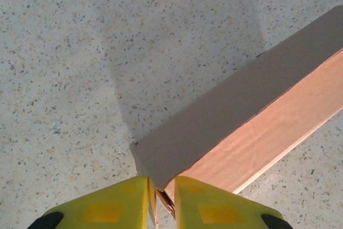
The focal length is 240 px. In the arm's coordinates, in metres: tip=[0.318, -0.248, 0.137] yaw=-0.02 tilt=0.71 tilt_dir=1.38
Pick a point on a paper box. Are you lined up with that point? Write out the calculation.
Paper box: at (256, 119)
Going straight down, the gripper lands at: (142, 169)
Gap right in the picture: about 0.049 m
Gap up in the picture: about 0.030 m
Picture right, in the arm's axes = (cos(yaw), sin(yaw)) = (cos(-0.02), sin(-0.02)) = (1.000, -0.020)
Picture up, in the arm's axes = (-sin(yaw), cos(yaw)) = (0.020, 1.000)
Move = gap right * picture right + gap up * picture up = 0.049 * (1.000, -0.020) + 0.030 * (0.020, 1.000) = (0.050, 0.029) m
New position = tip + move = (0.318, -0.248) + (0.050, 0.029) = (0.368, -0.219) m
Length of the move = sqrt(0.050^2 + 0.029^2) = 0.058 m
Lined up (within 0.02 m)? 0.058 >= 0.02, so no
